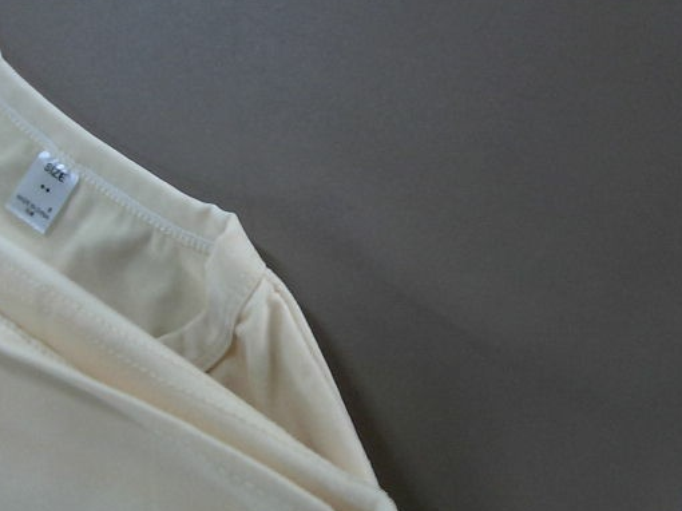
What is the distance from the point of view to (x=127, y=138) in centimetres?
23.2

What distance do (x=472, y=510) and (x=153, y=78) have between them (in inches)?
7.44

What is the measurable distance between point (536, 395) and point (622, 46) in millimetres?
117

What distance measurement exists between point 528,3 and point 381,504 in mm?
167

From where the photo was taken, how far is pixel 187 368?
18.3 cm

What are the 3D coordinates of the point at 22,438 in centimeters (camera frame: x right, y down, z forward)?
(-10.0, 5.7, 19.3)

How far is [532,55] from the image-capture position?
0.209 m

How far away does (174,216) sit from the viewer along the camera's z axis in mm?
220

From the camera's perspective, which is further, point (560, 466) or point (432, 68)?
point (432, 68)

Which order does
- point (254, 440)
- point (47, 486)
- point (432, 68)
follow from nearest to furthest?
point (254, 440) < point (47, 486) < point (432, 68)

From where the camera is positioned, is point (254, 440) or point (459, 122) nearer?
point (254, 440)

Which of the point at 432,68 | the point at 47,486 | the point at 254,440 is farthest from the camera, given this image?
the point at 432,68

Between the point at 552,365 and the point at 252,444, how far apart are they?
9.6 cm

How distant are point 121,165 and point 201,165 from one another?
0.030 meters

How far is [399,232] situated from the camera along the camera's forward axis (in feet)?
0.688

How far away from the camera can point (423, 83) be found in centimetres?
21.4

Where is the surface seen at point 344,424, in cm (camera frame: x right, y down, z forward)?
(0.1, 5.1, 18.8)

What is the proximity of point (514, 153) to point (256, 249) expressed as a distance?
0.094 meters

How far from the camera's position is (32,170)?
235 mm

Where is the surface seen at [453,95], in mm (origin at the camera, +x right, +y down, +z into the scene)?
(39, -55, 212)

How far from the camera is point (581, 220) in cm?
20.0

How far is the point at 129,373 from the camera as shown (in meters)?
0.184

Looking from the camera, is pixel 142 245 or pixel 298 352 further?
pixel 142 245
